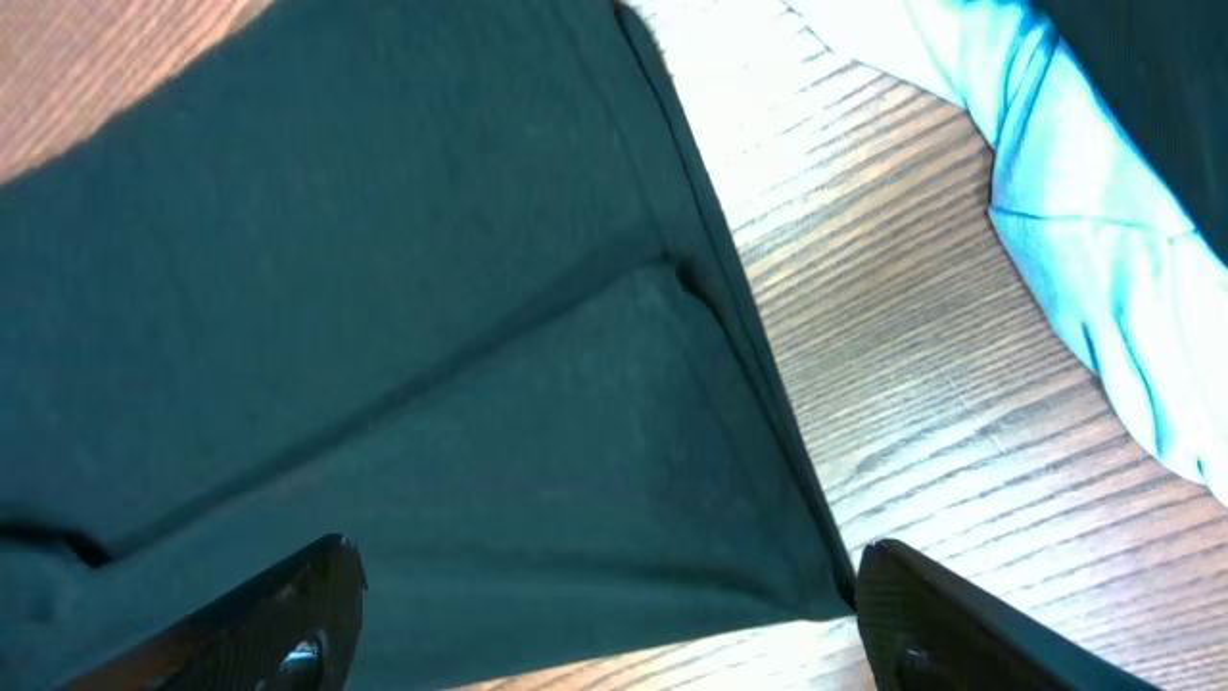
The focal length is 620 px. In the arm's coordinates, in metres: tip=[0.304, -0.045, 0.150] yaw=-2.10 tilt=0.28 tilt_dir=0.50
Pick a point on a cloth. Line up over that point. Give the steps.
Cloth: at (1119, 265)
Where the gripper would land: (707, 321)
Gap right in the picture: about 0.125 m
Gap up in the picture: about 0.029 m
Picture right, in the arm's axes = (cos(yaw), sin(yaw)) = (cos(-2.10), sin(-2.10)) = (-0.505, -0.863)
Picture up, in the arm's axes = (-sin(yaw), cos(yaw)) = (0.863, -0.505)
Move = gap right * picture right + gap up * picture up = 0.125 * (-0.505, -0.863) + 0.029 * (0.863, -0.505) = (-0.038, -0.123) m
New position = tip + move = (0.304, -0.045) + (-0.038, -0.123) = (0.266, -0.168) m
Distance to move = sqrt((-0.038)^2 + (-0.123)^2) = 0.129 m
Already lined up (within 0.02 m)? 0.129 >= 0.02, so no
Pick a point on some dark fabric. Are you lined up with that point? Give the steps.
Dark fabric: at (296, 258)
Where the gripper would land: (707, 321)
Gap right in the picture: about -0.188 m
Gap up in the picture: about 0.016 m
Picture right, in the arm's axes = (cos(yaw), sin(yaw)) = (cos(-2.10), sin(-2.10)) = (-0.505, -0.863)
Picture up, in the arm's axes = (-sin(yaw), cos(yaw)) = (0.863, -0.505)
Move = gap right * picture right + gap up * picture up = -0.188 * (-0.505, -0.863) + 0.016 * (0.863, -0.505) = (0.109, 0.154) m
New position = tip + move = (0.304, -0.045) + (0.109, 0.154) = (0.413, 0.109) m
Distance to move = sqrt(0.109^2 + 0.154^2) = 0.189 m
Lined up (within 0.02 m)? 0.189 >= 0.02, so no
